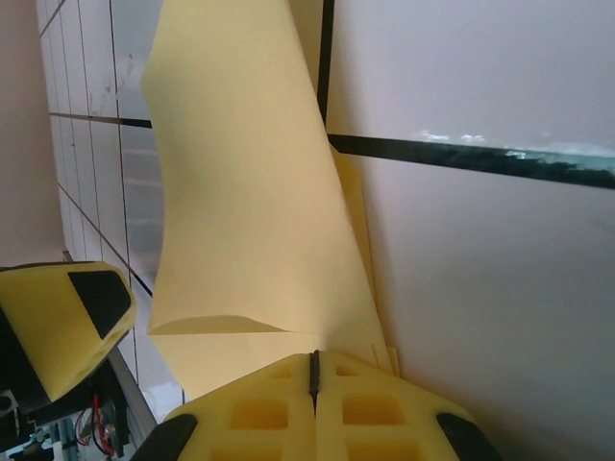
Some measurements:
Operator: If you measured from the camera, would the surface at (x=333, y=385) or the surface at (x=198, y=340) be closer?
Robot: the surface at (x=333, y=385)
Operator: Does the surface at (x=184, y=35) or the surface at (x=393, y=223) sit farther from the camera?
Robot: The surface at (x=184, y=35) is further.
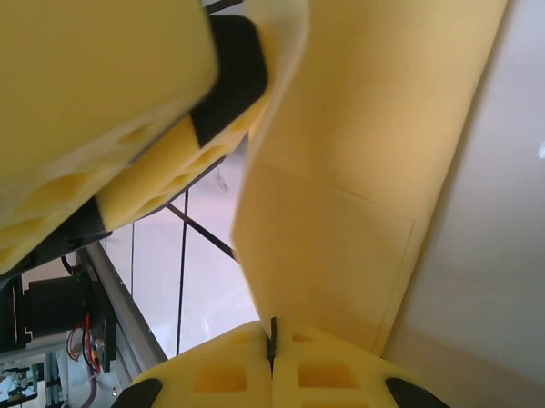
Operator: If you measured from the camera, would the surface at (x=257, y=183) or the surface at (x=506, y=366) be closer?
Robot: the surface at (x=506, y=366)
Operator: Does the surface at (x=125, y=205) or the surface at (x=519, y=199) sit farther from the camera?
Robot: The surface at (x=125, y=205) is further.
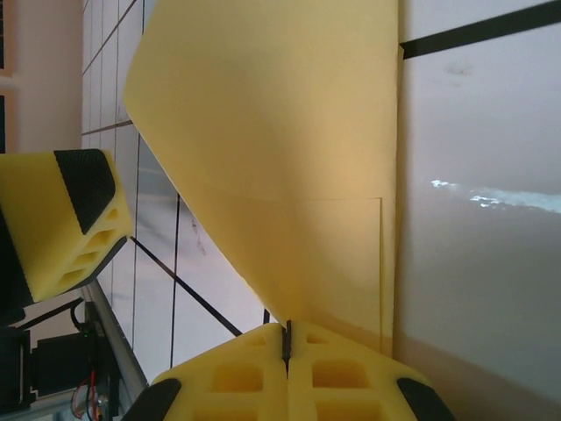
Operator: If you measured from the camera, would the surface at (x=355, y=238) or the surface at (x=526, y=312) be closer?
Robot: the surface at (x=526, y=312)
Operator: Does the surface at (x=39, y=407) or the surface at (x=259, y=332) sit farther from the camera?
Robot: The surface at (x=39, y=407) is further.
